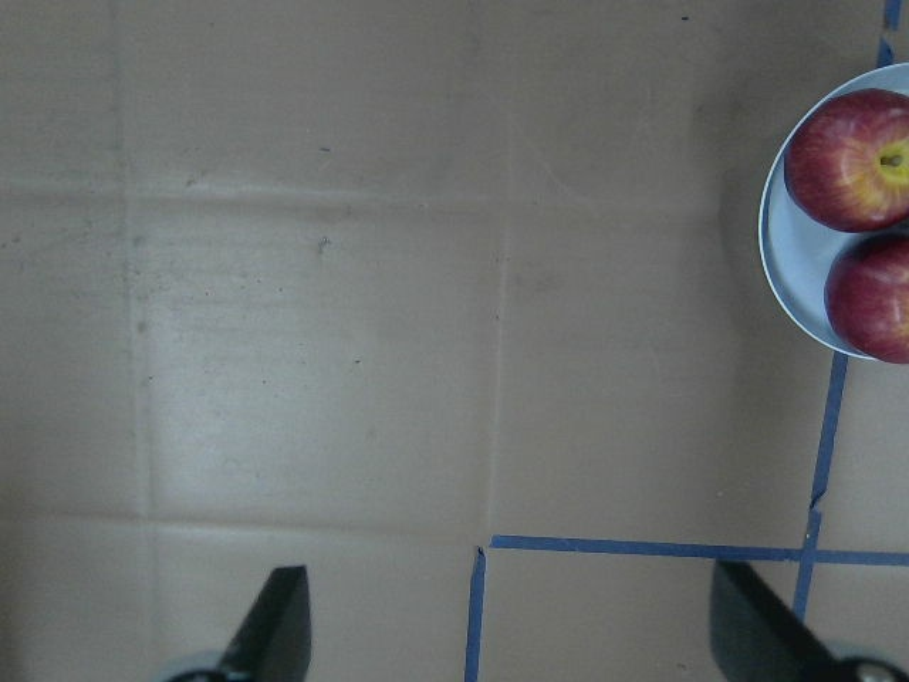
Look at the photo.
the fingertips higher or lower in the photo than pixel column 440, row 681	Higher
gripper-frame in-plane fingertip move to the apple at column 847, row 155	Right by 0.196 m; up by 0.138 m
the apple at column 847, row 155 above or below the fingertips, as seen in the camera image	Above
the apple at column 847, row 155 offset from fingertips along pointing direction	0.211 m
